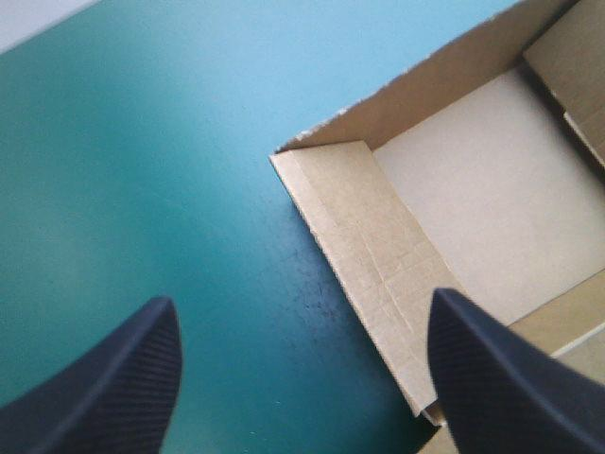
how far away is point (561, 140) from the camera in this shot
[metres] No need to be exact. 0.39
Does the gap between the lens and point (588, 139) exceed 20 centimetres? yes
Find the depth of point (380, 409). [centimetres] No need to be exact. 36
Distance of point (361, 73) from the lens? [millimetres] 432
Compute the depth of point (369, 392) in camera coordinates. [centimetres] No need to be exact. 37
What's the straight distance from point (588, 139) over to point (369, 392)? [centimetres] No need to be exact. 26
